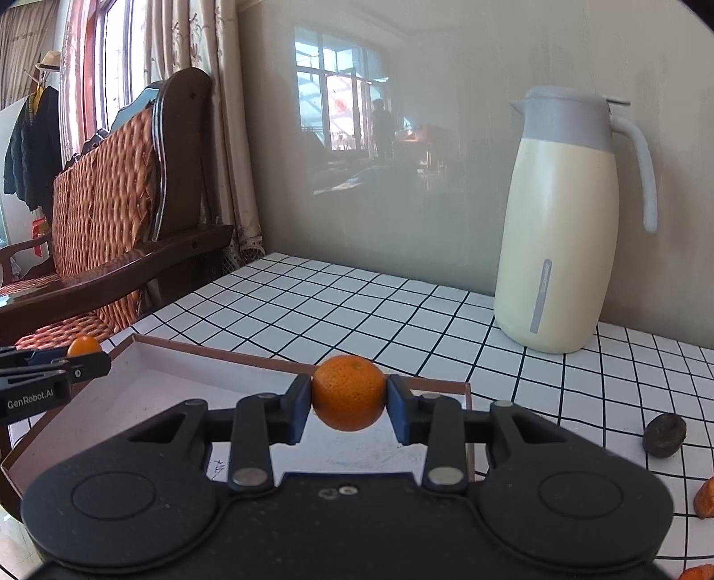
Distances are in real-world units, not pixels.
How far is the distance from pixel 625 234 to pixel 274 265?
555mm

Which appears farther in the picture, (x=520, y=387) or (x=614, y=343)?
(x=614, y=343)

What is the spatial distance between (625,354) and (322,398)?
36.5 cm

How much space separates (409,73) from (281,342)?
0.407 meters

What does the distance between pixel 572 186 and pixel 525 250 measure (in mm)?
80

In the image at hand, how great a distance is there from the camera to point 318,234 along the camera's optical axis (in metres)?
0.604

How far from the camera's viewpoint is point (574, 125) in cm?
21.5

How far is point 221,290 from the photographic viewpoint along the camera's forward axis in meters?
0.493

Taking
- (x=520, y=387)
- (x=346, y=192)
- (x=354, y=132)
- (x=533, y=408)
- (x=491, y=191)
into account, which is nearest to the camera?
(x=533, y=408)

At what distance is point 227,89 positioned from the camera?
0.509m

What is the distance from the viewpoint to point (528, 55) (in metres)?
0.290

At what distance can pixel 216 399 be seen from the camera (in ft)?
0.906

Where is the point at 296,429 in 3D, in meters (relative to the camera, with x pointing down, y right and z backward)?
(0.038, -0.016, -0.094)

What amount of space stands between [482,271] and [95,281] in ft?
1.898

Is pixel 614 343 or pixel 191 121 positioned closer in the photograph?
pixel 614 343

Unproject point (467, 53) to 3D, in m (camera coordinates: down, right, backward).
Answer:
(-0.335, 0.158, -0.333)

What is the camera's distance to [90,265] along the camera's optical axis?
763 millimetres

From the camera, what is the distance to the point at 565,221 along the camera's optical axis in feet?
0.823

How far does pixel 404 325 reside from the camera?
38.2cm

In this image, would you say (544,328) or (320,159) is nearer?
(544,328)

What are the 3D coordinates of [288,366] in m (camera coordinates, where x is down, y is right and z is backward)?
(0.050, -0.048, -0.257)

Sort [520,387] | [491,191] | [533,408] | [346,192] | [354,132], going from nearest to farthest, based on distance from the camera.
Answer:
1. [533,408]
2. [520,387]
3. [491,191]
4. [354,132]
5. [346,192]

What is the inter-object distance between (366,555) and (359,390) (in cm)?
9.0
